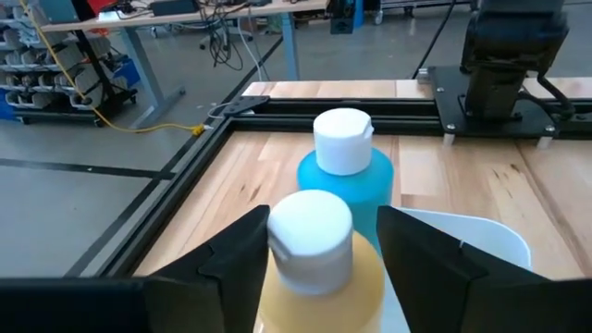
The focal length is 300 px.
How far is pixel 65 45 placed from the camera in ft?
6.914

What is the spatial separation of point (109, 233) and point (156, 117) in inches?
49.40

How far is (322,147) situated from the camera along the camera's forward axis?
0.462 feet

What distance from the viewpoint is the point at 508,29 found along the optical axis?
302 millimetres

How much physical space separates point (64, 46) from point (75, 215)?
129.4 centimetres

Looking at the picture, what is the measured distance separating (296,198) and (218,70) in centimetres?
333.0

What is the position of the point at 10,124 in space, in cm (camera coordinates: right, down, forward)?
(-256.9, -40.1, 264.7)

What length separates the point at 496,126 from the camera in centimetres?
36.6

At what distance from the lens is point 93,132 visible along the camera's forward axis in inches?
93.14

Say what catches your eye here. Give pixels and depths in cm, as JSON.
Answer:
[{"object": "white tray", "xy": [481, 235], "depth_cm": 18.5}, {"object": "yellow bottle", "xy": [318, 277], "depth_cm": 9.1}]

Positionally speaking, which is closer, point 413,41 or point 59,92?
point 59,92

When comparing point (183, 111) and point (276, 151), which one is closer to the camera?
point (276, 151)

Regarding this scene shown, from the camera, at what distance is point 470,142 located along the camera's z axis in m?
0.383

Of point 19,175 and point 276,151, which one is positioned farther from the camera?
point 19,175

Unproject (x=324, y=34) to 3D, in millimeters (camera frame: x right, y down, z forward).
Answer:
(314, -1647, 3651)

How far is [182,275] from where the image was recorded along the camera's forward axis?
60mm

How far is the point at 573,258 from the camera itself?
24.8 centimetres

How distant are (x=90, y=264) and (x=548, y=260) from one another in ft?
5.382
